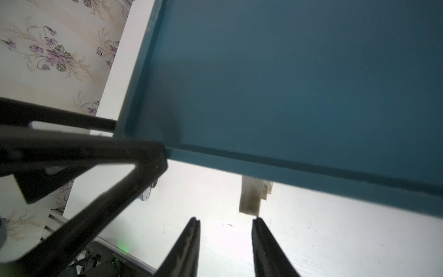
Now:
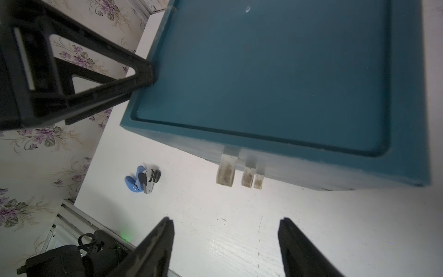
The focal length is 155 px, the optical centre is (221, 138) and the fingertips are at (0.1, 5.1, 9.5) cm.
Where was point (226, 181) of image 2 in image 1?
[252, 211]
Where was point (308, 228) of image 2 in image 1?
[320, 230]
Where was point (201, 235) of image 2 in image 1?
[207, 242]
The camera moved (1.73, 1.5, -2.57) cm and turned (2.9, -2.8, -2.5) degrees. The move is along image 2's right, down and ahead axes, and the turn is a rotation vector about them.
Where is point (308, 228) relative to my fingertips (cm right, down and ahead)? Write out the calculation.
Match in image 1: (320, 230)
Lens distortion: small
With the camera's turn undone = (320, 230) rotated by (-2.9, 2.8, 2.5) degrees = (330, 249)
Shift in x = 330 − 308 = 22 px
Pixels from centre = 330 − 221 = 109 px
Depth = (focal length × move right − pixels from centre × move ahead) / shift = (155 × 1.73 − 109 × (-2.57)) / 22 = (268.15 − (-280.13)) / 22 = 548.28 / 22 = 24.9 cm
Right of the camera ≈ 14.0 cm
Down from the camera ≈ 13.6 cm
From the fingertips = (right, down, depth) − fingertips = (14.0, 13.6, 24.9) − (0.1, 5.1, 9.5) = (13.9, 8.5, 15.4) cm
Between the fingers? no
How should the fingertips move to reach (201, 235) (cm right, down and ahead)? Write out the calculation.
Match in image 1: (207, 242)
Lens distortion: small
With the camera's turn undone = (207, 242) rotated by (-2.9, 2.8, 2.5) degrees = (209, 253)
Shift in y = 253 − 235 = 18 px
Pixels from centre = 253 − 138 = 115 px
Depth = (focal length × move down − pixels from centre × move ahead) / shift = (155 × 1.5 − 115 × (-2.57)) / 18 = (232.5 − (-295.55)) / 18 = 528.05 / 18 = 29.3 cm
Right of the camera ≈ -3.7 cm
Down from the camera ≈ 17.1 cm
From the fingertips = (right, down, depth) − fingertips = (-3.7, 17.1, 29.3) − (0.1, 5.1, 9.5) = (-3.8, 12.0, 19.8) cm
Between the fingers? no
